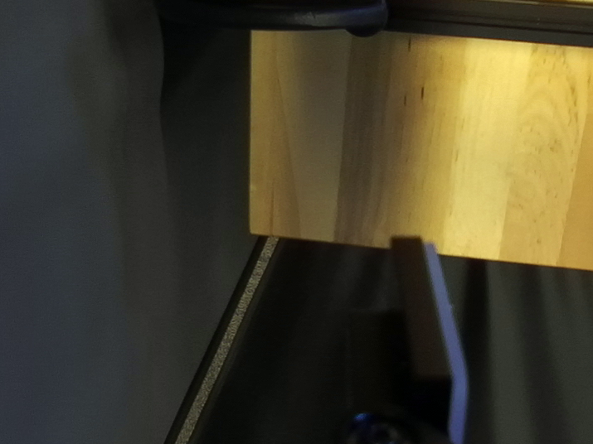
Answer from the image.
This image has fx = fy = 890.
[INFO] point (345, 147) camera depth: 52.0 cm
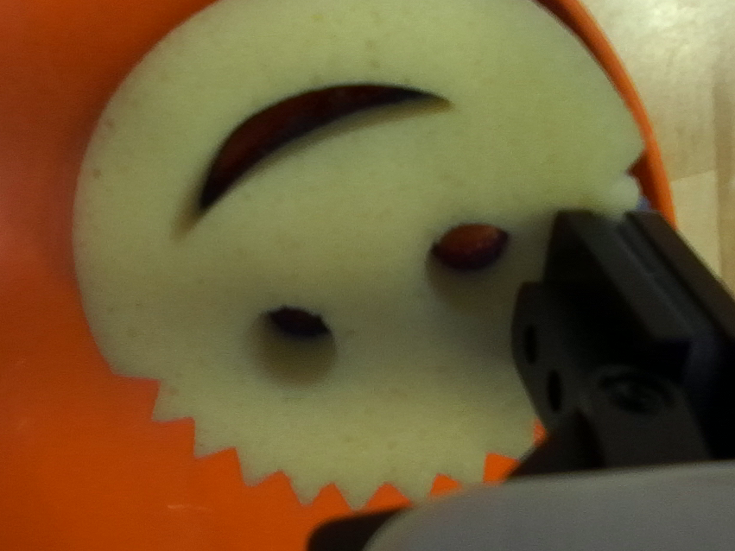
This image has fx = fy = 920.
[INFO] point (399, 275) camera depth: 16.3 cm
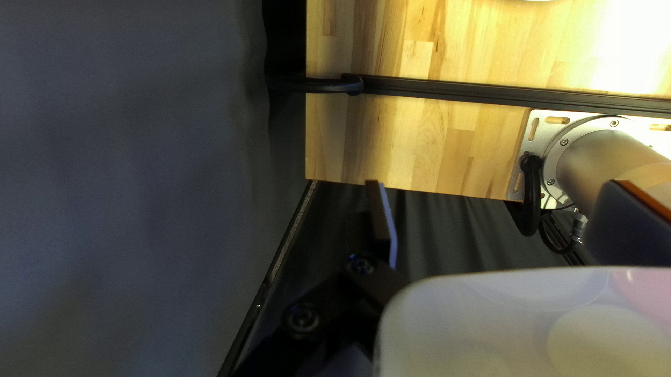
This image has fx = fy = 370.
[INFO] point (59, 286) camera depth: 27.9 cm
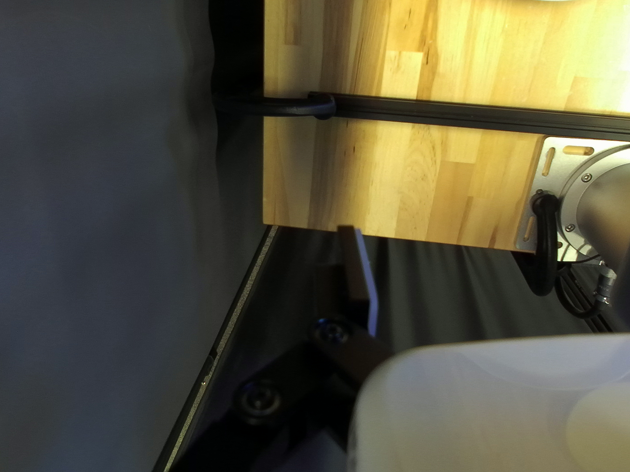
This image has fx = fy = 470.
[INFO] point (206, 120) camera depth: 58.3 cm
